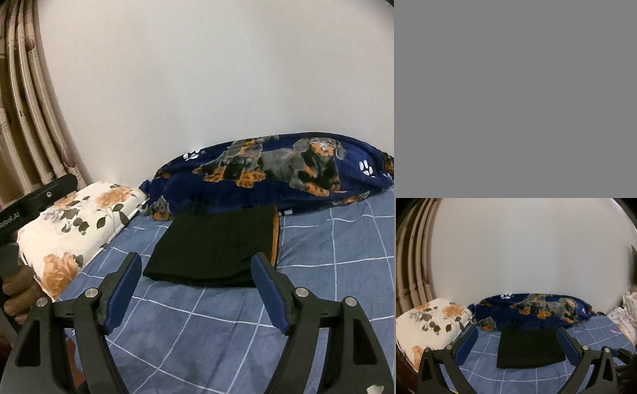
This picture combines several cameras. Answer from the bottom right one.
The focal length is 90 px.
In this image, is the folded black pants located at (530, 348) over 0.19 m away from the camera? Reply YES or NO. YES
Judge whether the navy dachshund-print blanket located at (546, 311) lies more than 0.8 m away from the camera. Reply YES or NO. NO
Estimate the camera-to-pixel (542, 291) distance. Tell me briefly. Roughly 0.618 m.
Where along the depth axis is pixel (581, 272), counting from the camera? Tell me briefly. I'd estimate 0.554 m.
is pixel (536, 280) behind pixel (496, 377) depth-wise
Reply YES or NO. YES
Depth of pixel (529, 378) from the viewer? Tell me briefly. About 0.250 m from the camera.
